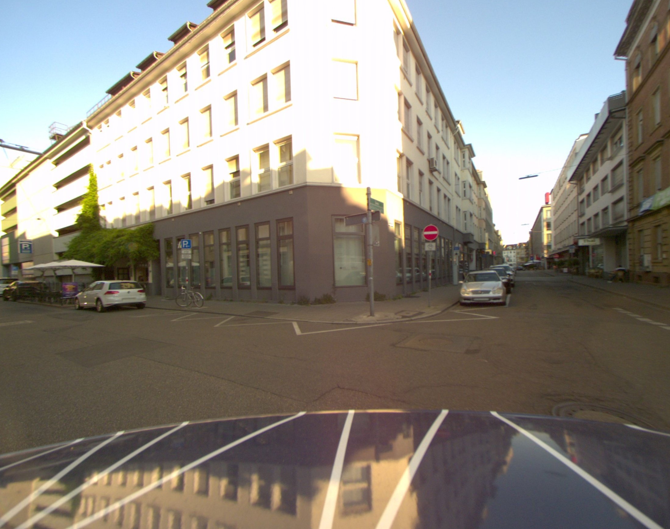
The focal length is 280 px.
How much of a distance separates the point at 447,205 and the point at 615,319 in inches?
650

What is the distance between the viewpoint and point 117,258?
19.8 metres

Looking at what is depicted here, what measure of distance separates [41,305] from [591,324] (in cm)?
2772

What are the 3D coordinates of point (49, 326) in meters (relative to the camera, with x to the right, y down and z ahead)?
(-10.37, 2.28, 10.74)

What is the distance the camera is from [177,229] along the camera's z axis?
1768 cm

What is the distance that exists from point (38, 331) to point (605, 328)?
56.1 feet

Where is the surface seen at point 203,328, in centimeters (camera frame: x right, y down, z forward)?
(-403, 200, 877)

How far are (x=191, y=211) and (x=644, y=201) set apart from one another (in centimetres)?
2782

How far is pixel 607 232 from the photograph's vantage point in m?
20.6

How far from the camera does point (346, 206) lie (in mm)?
12083

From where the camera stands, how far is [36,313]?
48.7 ft

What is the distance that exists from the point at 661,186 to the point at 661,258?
3.99 m

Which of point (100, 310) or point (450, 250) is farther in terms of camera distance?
point (450, 250)

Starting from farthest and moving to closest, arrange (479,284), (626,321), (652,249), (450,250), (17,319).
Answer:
(450,250)
(652,249)
(17,319)
(479,284)
(626,321)

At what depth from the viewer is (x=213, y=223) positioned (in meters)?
15.5

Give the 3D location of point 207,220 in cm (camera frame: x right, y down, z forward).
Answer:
(-701, -240, 1589)

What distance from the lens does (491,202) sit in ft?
208

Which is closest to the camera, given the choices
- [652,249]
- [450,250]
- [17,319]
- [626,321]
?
[626,321]

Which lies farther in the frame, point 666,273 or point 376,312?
point 666,273

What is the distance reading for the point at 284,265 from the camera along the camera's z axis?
520 inches

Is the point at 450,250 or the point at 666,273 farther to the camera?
the point at 450,250

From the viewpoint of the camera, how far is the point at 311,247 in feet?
38.8

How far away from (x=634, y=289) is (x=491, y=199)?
54.7 metres
